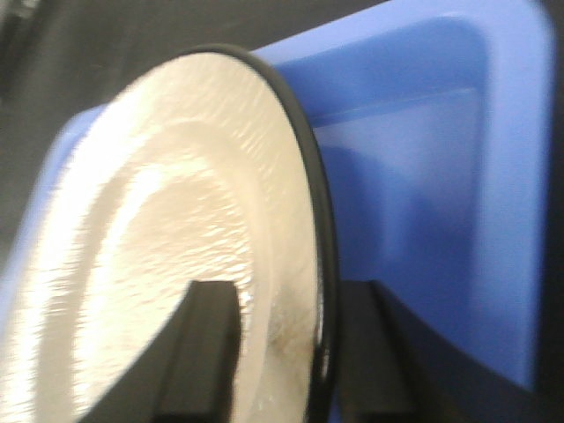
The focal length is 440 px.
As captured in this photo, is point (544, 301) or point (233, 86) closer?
point (544, 301)

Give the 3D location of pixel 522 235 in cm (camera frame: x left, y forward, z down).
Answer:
(-6.3, 11.6, 1.0)

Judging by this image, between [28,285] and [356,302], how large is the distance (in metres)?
0.22

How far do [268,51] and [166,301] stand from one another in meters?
0.12

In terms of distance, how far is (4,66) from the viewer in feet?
2.15

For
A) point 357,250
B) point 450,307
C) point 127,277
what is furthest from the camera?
point 127,277

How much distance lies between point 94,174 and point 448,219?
0.18 meters

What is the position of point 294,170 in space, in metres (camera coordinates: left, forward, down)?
(-0.004, 0.124, -0.008)

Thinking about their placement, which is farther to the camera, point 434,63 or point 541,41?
point 434,63

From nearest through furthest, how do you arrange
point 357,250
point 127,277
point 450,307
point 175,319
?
1. point 175,319
2. point 450,307
3. point 357,250
4. point 127,277

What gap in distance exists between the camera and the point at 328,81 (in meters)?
0.20

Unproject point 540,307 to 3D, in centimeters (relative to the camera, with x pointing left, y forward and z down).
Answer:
(-7.8, 13.3, 3.3)

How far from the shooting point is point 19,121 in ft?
1.74

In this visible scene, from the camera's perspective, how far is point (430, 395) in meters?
0.07

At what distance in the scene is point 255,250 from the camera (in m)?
0.15

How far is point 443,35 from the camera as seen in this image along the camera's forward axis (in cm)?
16.1

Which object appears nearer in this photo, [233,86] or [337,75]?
[233,86]

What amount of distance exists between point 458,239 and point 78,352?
0.19 m

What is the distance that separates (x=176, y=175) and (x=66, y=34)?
1.420ft

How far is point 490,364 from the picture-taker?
3.90 inches

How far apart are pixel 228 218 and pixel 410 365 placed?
103 millimetres

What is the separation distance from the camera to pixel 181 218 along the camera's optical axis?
0.19 metres

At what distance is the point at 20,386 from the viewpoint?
22.5 centimetres
